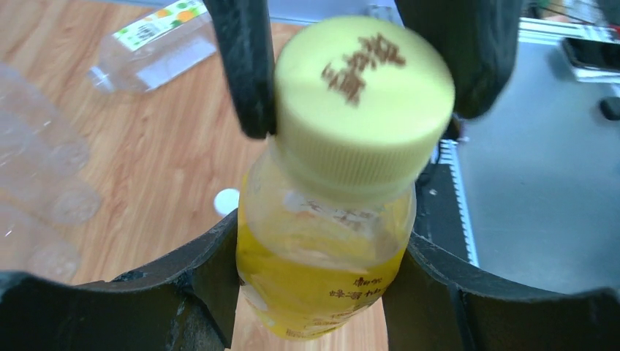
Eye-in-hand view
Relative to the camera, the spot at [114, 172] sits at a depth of 44 cm.
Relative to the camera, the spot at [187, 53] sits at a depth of 52 cm.
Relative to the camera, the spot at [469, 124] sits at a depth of 55 cm.
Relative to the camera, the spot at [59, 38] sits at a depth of 54 cm.
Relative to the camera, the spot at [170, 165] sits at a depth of 46 cm.
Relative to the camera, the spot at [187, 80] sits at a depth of 53 cm.
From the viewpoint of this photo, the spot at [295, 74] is 5 cm away.
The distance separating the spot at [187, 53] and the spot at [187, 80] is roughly 4 cm.
